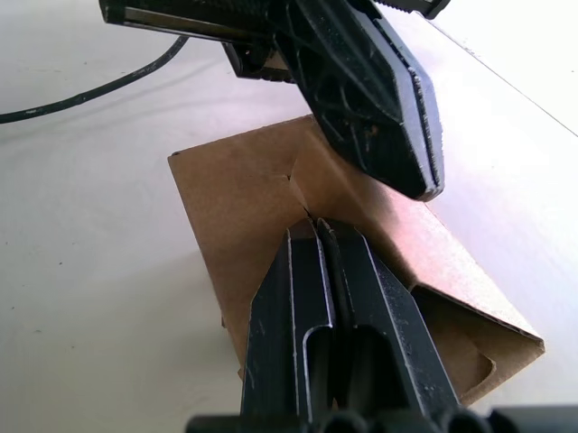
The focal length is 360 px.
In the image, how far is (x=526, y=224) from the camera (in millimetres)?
199

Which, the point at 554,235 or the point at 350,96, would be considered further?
the point at 554,235

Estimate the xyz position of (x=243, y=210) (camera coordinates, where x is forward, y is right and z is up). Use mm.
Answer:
(109, -14, 2)

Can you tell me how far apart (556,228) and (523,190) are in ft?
0.09

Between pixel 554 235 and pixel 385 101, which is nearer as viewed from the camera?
pixel 385 101

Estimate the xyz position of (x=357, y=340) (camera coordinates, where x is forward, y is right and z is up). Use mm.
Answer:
(61, 11, -21)

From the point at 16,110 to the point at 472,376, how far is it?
26.1 cm

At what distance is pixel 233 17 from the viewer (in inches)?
4.00

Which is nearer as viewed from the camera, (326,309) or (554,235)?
(326,309)

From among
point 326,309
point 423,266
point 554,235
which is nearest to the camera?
point 326,309

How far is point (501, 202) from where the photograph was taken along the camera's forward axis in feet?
0.69

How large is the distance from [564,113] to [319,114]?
0.830 ft

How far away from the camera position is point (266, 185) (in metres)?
0.11

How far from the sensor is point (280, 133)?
0.12 meters

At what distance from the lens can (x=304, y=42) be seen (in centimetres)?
9.4

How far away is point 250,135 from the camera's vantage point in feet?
0.40

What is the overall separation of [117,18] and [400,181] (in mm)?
83

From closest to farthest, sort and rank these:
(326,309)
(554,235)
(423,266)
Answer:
(326,309)
(423,266)
(554,235)

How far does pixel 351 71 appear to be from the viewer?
0.280ft

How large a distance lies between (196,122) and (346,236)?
0.517 ft

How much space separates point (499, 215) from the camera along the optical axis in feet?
0.67

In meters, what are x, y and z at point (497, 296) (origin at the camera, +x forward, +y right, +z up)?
(0.088, 0.051, -0.020)

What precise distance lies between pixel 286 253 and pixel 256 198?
0.03 metres
